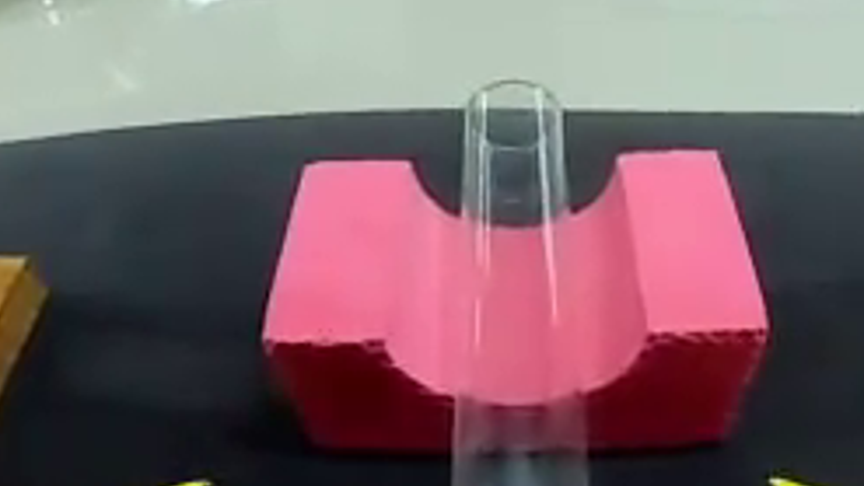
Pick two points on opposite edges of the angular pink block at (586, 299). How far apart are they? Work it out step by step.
Actual span ~ 7.9 cm
Edge pixels: (270, 304), (760, 297)
Span in the image = sqrt((760 - 270)**2 + (304 - 297)**2) = 490 px
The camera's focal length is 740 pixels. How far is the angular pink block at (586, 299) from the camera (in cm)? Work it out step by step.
Distance = focal length * actual span / span in the image = 740 * 7.9 / 490 = 11.9 cm
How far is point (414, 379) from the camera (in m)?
0.118
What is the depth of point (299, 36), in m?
1.892
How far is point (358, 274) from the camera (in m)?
0.120
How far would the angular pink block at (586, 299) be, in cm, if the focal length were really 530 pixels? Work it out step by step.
Distance = focal length * actual span / span in the image = 530 * 7.9 / 490 = 8.5 cm
